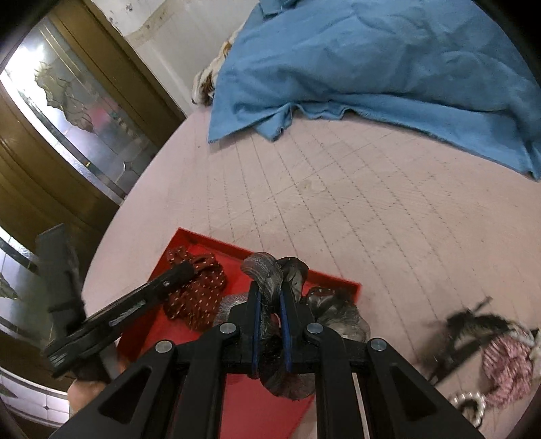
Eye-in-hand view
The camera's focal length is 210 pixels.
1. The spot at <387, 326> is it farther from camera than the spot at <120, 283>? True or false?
false
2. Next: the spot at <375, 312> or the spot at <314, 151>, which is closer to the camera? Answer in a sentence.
It looks like the spot at <375, 312> is nearer.
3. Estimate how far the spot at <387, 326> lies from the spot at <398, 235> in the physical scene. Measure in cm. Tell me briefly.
Just about 9.2 cm.
